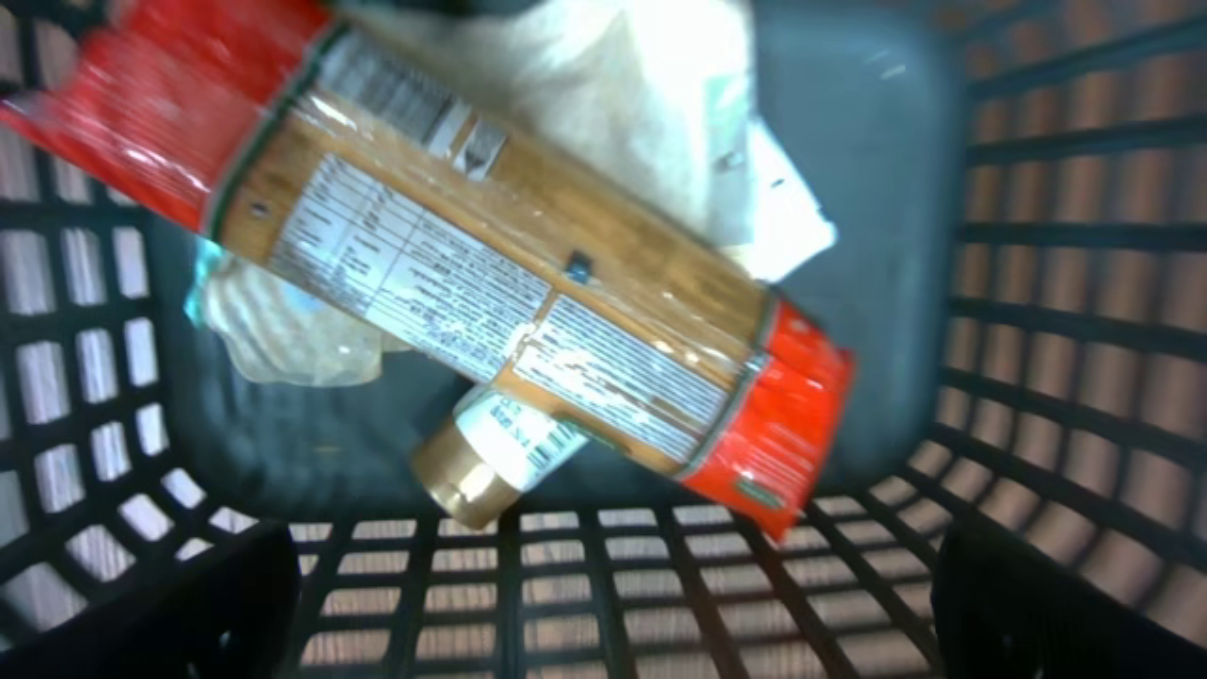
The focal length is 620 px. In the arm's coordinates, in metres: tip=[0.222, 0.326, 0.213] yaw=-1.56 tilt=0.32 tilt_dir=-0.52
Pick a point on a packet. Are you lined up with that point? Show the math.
Packet: pixel (512, 283)
Spot straight below the gripper: (546, 380)
Gap right in the picture ≈ -0.012 m
Gap up in the picture ≈ 0.033 m
Picture right, in the arm's axes = (cos(yaw), sin(yaw)) = (cos(-1.56), sin(-1.56)) = (0.011, -1.000)
Picture up, in the arm's axes = (-sin(yaw), cos(yaw)) = (1.000, 0.011)
Move = gap right × picture right + gap up × picture up = -0.012 × (0.011, -1.000) + 0.033 × (1.000, 0.011) = (0.033, 0.012) m
Target = tip + move = (0.222, 0.326) + (0.033, 0.012) = (0.255, 0.338) m
Length of the move = √(0.033² + 0.012²) = 0.035 m
Lined up (within 0.02 m)? 0.035 ≥ 0.02, so no
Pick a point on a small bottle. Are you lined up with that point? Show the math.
Small bottle: pixel (495, 453)
Spot straight below the gripper: (546, 380)
Gap right in the picture ≈ -0.018 m
Gap up in the picture ≈ -0.037 m
Picture right, in the arm's axes = (cos(yaw), sin(yaw)) = (cos(-1.56), sin(-1.56)) = (0.011, -1.000)
Picture up, in the arm's axes = (-sin(yaw), cos(yaw)) = (1.000, 0.011)
Move = gap right × picture right + gap up × picture up = -0.018 × (0.011, -1.000) + (-0.037) × (1.000, 0.011) = (-0.037, 0.018) m
Target = tip + move = (0.222, 0.326) + (-0.037, 0.018) = (0.185, 0.344) m
Length of the move = √((-0.037)² + 0.018²) = 0.041 m
Lined up (within 0.02 m)? 0.041 ≥ 0.02, so no
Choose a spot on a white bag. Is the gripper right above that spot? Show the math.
White bag: pixel (623, 85)
Spot straight below the gripper: (546, 380)
Gap right in the picture ≈ 0.034 m
Gap up in the picture ≈ 0.107 m
Picture right, in the arm's axes = (cos(yaw), sin(yaw)) = (cos(-1.56), sin(-1.56)) = (0.011, -1.000)
Picture up, in the arm's axes = (-sin(yaw), cos(yaw)) = (1.000, 0.011)
Move = gap right × picture right + gap up × picture up = 0.034 × (0.011, -1.000) + 0.107 × (1.000, 0.011) = (0.107, -0.033) m
Target = tip + move = (0.222, 0.326) + (0.107, -0.033) = (0.329, 0.293) m
Length of the move = √(0.107² + (-0.033)²) = 0.112 m
Lined up (within 0.02 m)? 0.112 ≥ 0.02, so no
